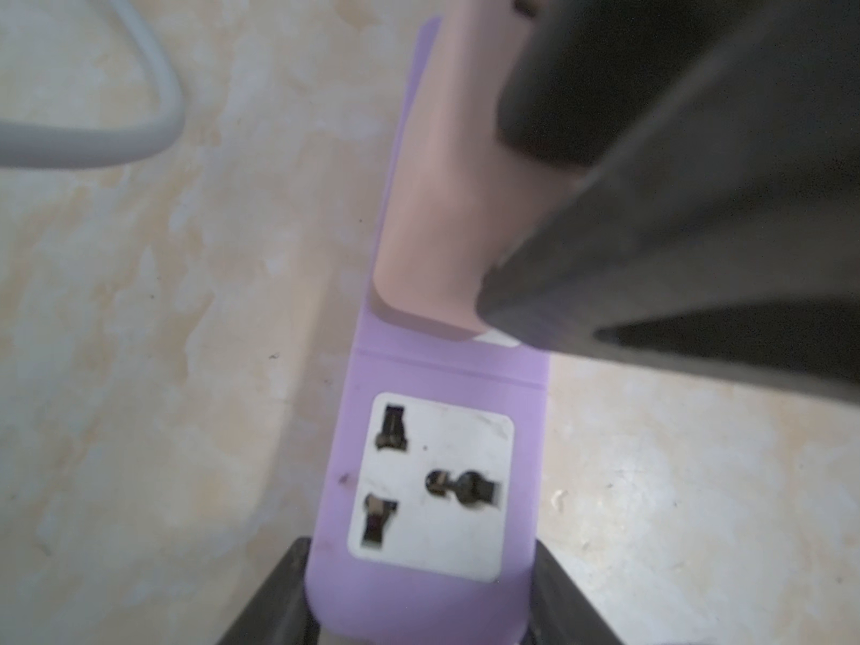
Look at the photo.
1. how far left or right do the fingers have to go to be in line with the strip at pixel [443, 368]
Answer in mm. Roughly is fine.
9 millimeters to the right
